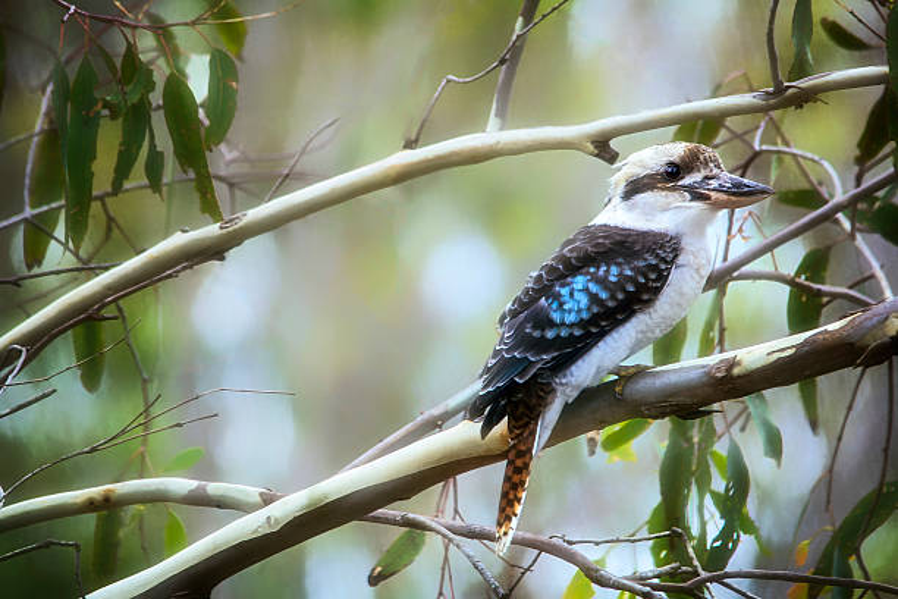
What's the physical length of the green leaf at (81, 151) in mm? 173
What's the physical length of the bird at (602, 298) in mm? 381
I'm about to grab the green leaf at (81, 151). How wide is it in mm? 26
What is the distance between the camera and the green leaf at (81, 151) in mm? 1214
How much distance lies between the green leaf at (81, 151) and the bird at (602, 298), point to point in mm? 481
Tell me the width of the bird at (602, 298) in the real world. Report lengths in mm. 113
